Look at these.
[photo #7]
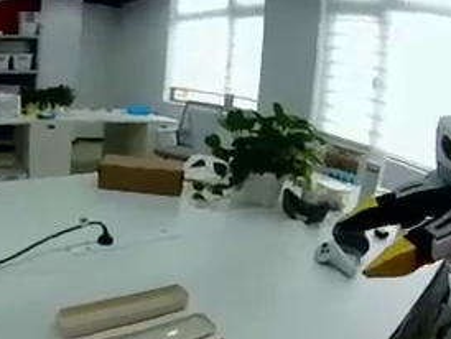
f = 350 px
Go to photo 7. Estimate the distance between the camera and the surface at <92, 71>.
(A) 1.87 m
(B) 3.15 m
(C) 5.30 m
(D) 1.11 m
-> C
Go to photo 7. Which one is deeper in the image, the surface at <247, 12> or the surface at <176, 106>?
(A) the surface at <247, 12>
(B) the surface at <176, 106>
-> B
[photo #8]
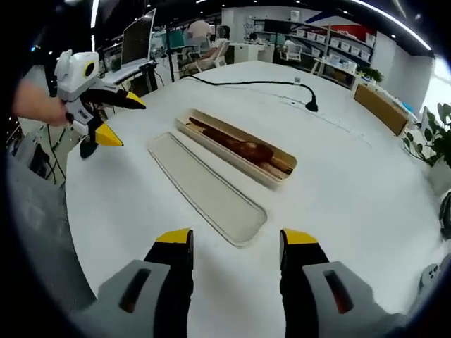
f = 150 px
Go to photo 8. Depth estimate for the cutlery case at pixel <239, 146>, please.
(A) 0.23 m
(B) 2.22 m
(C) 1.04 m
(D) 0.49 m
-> A
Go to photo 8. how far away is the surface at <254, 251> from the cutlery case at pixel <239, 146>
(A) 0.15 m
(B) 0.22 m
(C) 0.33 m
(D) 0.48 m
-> A
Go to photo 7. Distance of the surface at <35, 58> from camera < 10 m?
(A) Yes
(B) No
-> A
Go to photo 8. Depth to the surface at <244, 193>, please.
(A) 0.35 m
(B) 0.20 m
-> B
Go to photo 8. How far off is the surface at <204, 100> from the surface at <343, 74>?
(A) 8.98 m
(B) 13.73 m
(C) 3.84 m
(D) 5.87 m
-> C
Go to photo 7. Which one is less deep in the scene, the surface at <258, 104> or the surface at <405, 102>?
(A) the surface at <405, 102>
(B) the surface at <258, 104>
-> A
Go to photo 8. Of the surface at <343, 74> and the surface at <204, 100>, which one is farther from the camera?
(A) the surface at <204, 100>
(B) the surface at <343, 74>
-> B
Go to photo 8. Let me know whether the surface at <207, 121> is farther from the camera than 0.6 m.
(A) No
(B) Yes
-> A
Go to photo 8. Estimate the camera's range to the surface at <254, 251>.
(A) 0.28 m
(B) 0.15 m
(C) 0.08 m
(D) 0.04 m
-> B
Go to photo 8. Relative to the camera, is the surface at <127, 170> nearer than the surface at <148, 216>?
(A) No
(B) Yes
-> A
